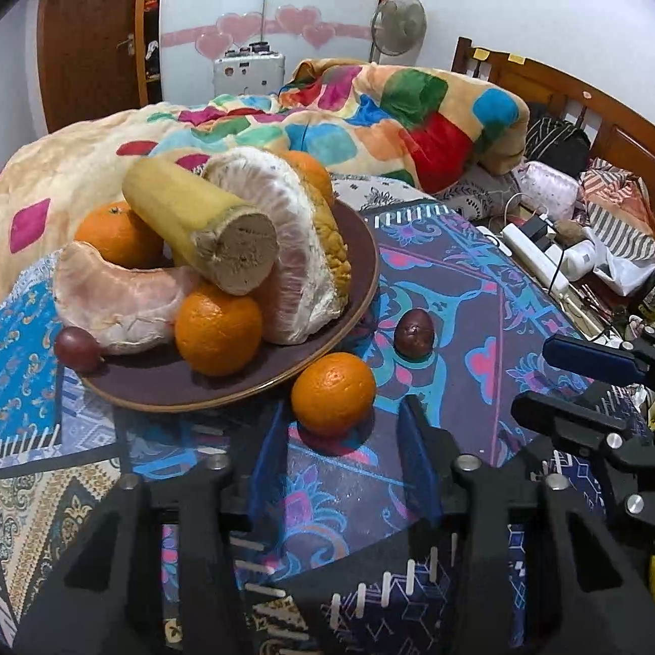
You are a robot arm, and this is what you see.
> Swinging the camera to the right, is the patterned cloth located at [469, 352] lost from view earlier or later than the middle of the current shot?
Later.
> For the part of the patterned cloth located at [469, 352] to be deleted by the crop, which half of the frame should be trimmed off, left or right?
Right.
